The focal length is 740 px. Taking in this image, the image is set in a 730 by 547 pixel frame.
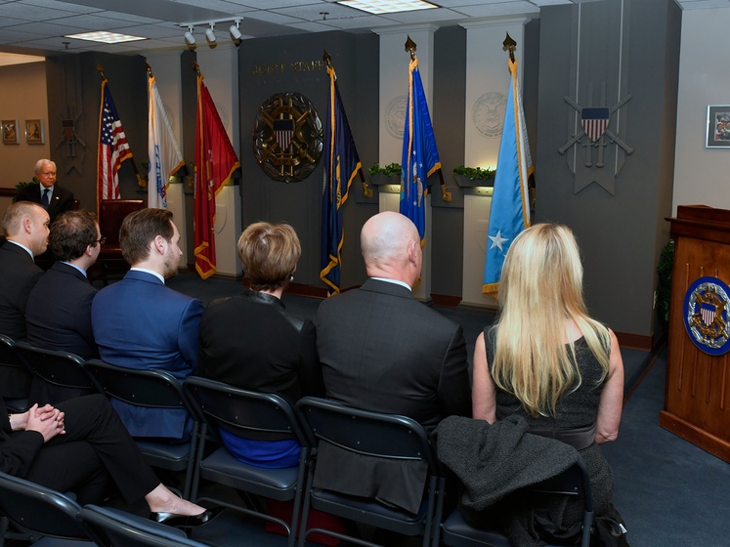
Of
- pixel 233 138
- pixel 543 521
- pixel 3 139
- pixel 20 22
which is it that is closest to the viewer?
pixel 543 521

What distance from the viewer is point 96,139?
9.55m

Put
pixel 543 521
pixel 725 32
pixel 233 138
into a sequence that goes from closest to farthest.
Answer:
pixel 543 521, pixel 725 32, pixel 233 138

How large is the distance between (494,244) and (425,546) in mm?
4180

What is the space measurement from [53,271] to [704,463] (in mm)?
3274

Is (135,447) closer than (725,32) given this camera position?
Yes

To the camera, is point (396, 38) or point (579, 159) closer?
point (579, 159)

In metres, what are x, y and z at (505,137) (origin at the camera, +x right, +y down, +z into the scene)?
(1.18, -1.14, 6.18)

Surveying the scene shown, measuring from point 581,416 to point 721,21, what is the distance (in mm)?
4748

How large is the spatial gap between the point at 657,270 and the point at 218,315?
4287 mm

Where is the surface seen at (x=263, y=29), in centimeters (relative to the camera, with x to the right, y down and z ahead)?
(-103, -247, 754)

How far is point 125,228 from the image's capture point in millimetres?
3086

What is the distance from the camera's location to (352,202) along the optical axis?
7823 mm

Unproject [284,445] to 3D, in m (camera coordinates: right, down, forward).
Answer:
(-0.28, 0.61, 2.65)

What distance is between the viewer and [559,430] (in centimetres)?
223

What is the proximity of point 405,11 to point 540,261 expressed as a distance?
15.5ft

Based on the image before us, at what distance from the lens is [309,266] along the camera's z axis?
8191 millimetres

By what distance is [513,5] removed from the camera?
19.4 feet

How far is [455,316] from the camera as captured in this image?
6952mm

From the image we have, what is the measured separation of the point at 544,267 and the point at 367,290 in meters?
0.60

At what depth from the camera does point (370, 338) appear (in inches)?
93.3

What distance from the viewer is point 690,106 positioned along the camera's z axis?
19.5 feet
